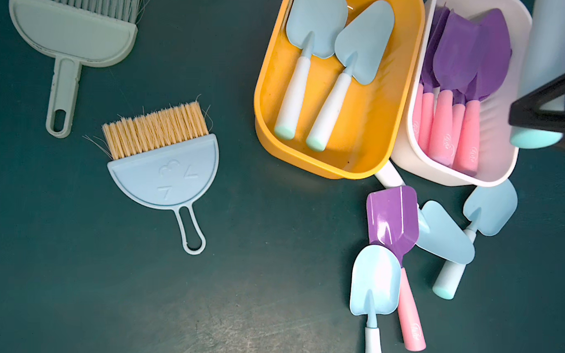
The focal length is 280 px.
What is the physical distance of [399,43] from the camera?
0.368 meters

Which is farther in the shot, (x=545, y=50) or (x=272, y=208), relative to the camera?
(x=272, y=208)

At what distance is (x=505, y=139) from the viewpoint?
14.87 inches

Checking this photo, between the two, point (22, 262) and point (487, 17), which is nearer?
point (22, 262)

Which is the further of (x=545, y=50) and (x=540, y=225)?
(x=540, y=225)

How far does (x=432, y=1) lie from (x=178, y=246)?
0.403 meters

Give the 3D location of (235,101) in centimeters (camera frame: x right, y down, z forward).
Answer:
(-5.8, -8.4, 34.8)

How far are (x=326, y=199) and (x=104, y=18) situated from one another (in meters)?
0.317

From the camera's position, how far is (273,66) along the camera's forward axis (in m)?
0.351

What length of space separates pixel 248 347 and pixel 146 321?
0.396ft

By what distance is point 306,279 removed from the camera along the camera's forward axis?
34.2 cm

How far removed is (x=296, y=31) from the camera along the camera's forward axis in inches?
14.27

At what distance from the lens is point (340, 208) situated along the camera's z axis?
366 millimetres

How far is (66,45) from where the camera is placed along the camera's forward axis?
302 mm

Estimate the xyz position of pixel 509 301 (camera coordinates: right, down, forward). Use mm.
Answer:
(344, 178, 412)

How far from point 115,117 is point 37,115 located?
75 mm

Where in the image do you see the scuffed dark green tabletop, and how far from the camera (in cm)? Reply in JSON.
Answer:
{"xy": [54, 311], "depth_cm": 27.3}

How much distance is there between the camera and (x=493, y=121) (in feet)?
1.319
